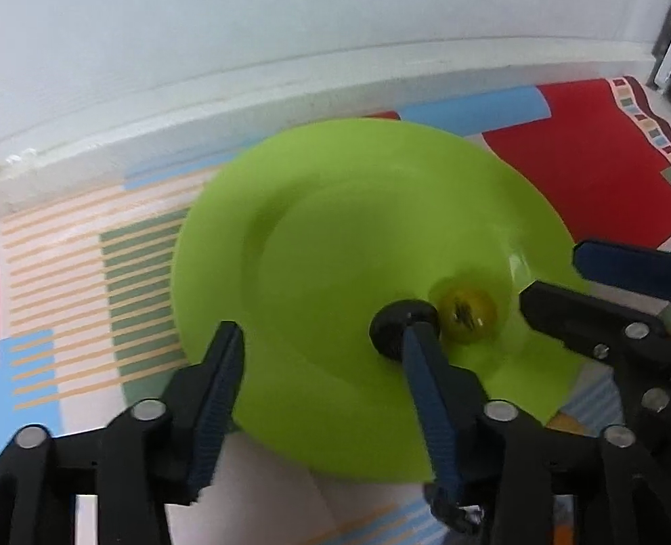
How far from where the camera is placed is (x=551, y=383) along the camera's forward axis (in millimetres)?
171

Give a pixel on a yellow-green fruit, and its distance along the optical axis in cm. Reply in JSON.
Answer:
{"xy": [466, 313], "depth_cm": 17.8}

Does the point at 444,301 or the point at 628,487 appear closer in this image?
the point at 628,487

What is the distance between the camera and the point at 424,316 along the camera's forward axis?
175mm

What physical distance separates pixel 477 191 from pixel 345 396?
14.9cm

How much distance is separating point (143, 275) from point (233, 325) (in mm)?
118

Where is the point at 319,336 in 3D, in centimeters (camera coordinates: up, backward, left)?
(-3.0, -19.4, 0.7)

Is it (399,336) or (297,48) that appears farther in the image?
(297,48)

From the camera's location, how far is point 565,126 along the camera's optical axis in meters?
0.31

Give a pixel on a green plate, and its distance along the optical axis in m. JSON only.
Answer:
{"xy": [343, 242], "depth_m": 0.225}

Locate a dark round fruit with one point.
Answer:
(401, 326)

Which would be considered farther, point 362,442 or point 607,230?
point 607,230

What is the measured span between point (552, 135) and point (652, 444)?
11.97 inches

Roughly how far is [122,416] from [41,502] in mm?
28

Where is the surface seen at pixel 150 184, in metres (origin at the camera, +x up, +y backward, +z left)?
(0.051, -0.230, 0.112)

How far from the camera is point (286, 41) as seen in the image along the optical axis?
224 mm

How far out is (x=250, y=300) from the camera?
197mm

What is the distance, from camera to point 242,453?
0.542ft

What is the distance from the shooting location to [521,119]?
1.001ft

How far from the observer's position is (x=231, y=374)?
0.11m
